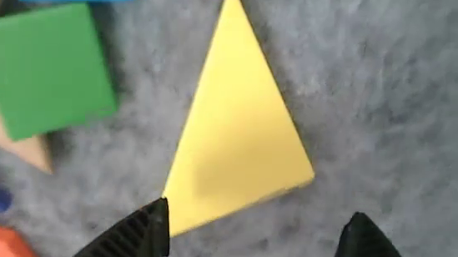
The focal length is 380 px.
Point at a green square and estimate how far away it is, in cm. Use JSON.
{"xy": [40, 62], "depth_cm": 11.6}
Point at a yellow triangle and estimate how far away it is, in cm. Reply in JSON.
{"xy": [240, 155], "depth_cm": 13.8}
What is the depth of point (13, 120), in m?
0.121
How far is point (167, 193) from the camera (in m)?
0.146
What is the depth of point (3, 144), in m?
0.132
